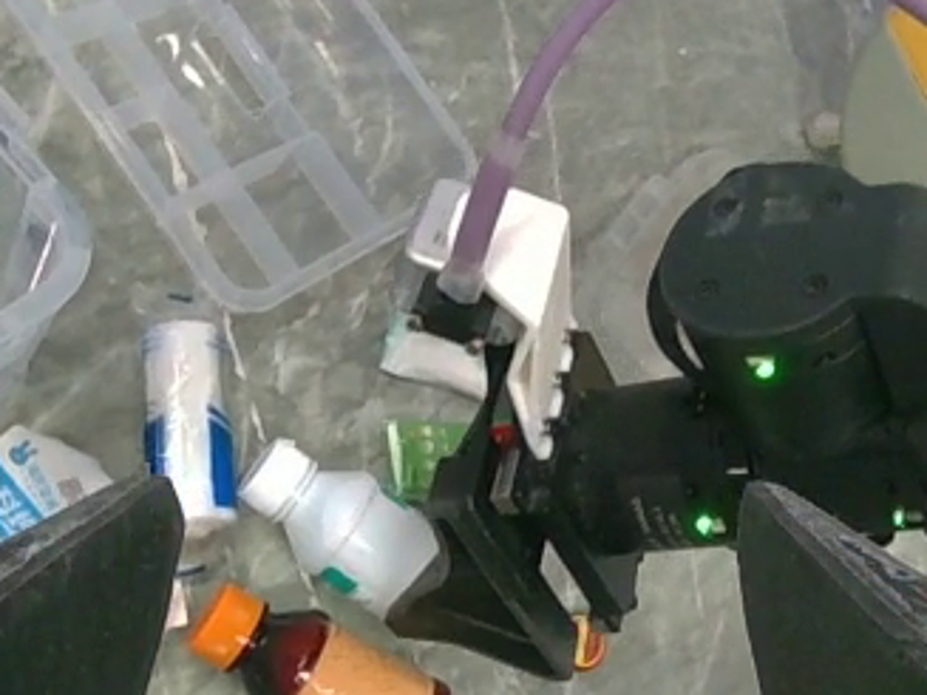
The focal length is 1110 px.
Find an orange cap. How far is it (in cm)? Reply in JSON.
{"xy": [222, 636], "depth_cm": 40.3}
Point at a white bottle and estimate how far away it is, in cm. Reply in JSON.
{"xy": [361, 543], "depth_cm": 43.3}
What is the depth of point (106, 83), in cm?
48.6
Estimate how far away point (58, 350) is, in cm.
44.0
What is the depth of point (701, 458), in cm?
33.6
